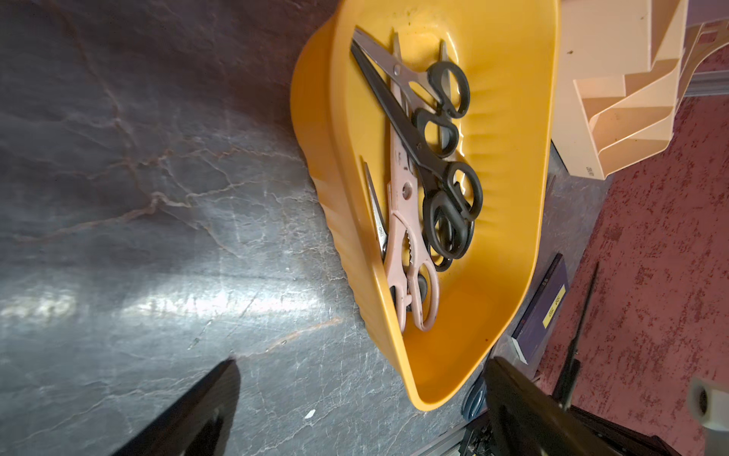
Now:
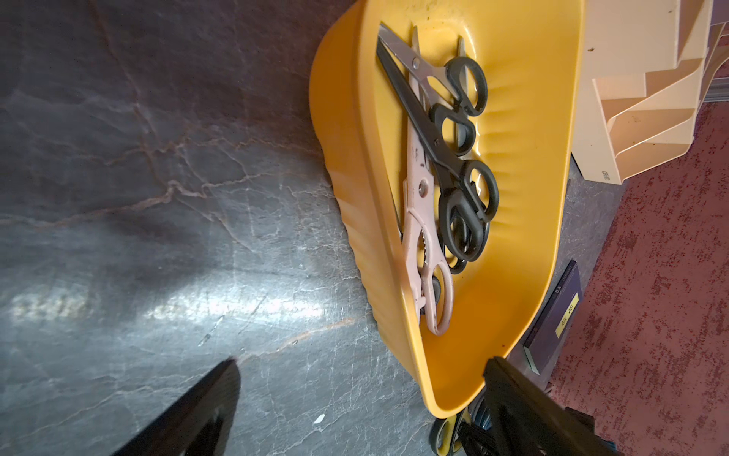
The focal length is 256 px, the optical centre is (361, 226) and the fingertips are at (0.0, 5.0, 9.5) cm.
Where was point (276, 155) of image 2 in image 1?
[259, 163]
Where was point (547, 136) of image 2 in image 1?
[527, 137]
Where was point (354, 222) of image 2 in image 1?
[337, 227]
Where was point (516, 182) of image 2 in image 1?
[499, 182]
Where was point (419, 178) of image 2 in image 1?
[403, 181]
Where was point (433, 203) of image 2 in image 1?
[417, 204]
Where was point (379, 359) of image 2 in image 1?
[368, 355]
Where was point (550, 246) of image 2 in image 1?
[531, 243]
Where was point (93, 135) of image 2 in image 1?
[75, 151]
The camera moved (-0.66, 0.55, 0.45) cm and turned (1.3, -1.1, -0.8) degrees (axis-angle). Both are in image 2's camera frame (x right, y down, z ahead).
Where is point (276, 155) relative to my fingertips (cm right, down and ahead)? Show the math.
Same point in image 1: (259, 163)
Lens distortion: small
Without the rotation = (259, 163) rotated by (-1.3, 1.1, 0.8) degrees = (266, 168)
Disparity in y = 168 − 155 = 13 px
Pixels from centre = 168 − 226 = -58 px
Depth = (focal length × move down − pixels from centre × move ahead) ÷ disparity = (256 × 0.55 − (-58) × 0.45) ÷ 13 = (140.8 − (-26.1)) ÷ 13 = 166.9 ÷ 13 = 12.8 cm
Right of the camera ≈ -4.3 cm
Down from the camera ≈ -3.3 cm
Offset = (right, down, depth) − fingertips = (-4.3, -3.3, 12.8) − (0.0, 5.0, 9.5) = (-4.3, -8.3, 3.3) cm
Between the fingers? no
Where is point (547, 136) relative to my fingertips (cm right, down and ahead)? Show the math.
Same point in image 1: (527, 137)
Lens distortion: small
Without the rotation = (527, 137) rotated by (-1.3, 1.1, 0.8) degrees = (534, 145)
Disparity in x = 534 − 547 = -13 px
Pixels from centre = 534 − 361 = 173 px
Depth = (focal length × move right − pixels from centre × move ahead) ÷ disparity = (256 × (-0.66) − 173 × 0.45) ÷ (-13) = (-168.96 − 77.85) ÷ (-13) = -246.81 ÷ (-13) = 19.0 cm
Right of the camera ≈ 13.9 cm
Down from the camera ≈ -6.2 cm
Offset = (right, down, depth) − fingertips = (13.9, -6.2, 19.0) − (0.0, 5.0, 9.5) = (13.9, -11.2, 9.5) cm
Between the fingers? no
